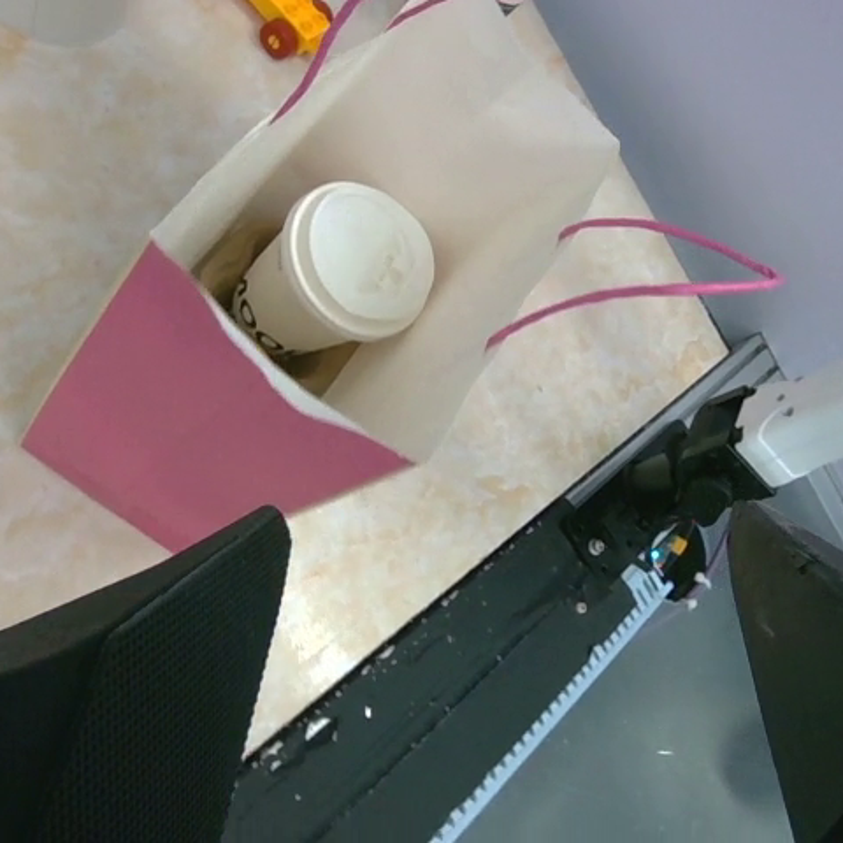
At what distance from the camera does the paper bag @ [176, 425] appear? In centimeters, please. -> Around 29.5 cm
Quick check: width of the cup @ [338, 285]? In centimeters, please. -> Around 8.2 cm
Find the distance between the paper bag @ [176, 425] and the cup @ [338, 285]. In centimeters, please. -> Around 13.6 cm
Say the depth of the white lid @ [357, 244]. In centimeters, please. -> Around 41.3 cm
